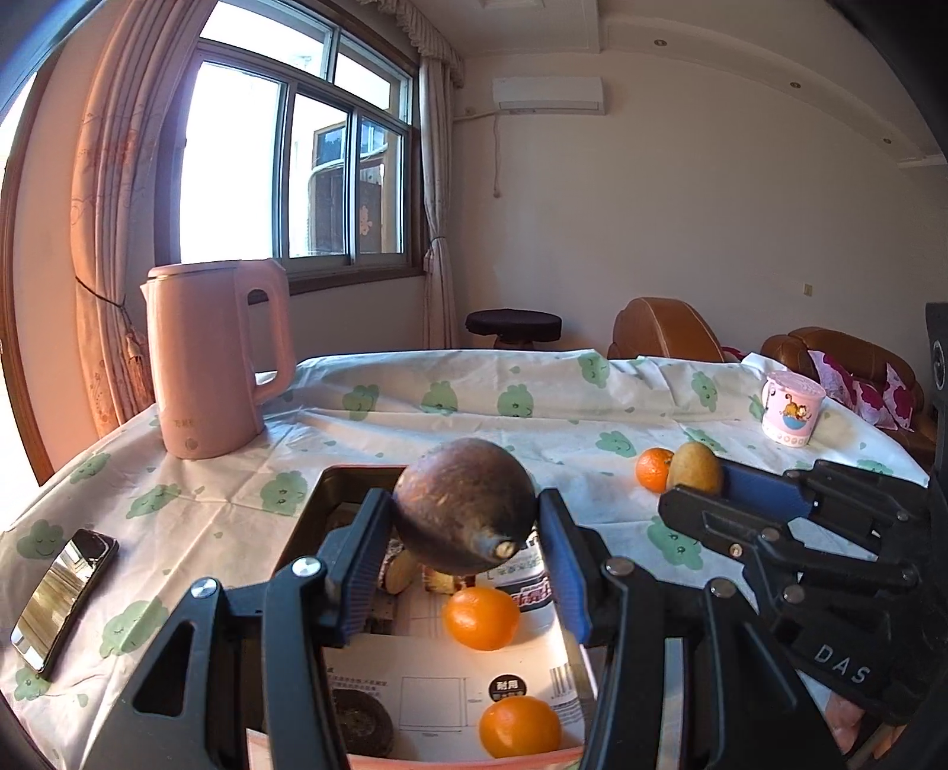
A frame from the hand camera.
What width must the gripper clear to close on the large dark brown round fruit seen at (466, 512)? -> 4.5 cm
Estimate the real-world distance between the stool seen at (518, 330) and the large dark brown round fruit seen at (466, 512). -> 204.4 cm
Farther one, the large dark brown round fruit seen at (466, 512) or the stool seen at (518, 330)? -> The stool
